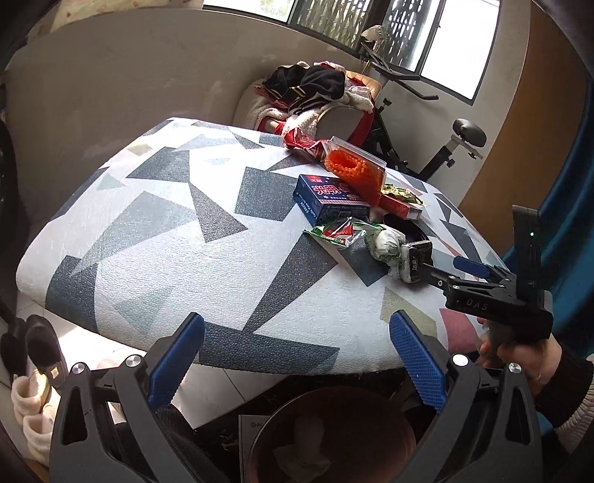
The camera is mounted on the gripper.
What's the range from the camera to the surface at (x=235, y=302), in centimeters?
19.0
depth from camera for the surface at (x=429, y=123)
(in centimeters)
112.4
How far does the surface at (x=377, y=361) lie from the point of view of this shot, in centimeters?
18.6
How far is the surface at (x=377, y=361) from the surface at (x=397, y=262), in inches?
5.0
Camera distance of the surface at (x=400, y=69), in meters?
1.221
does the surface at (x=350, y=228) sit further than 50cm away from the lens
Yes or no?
no
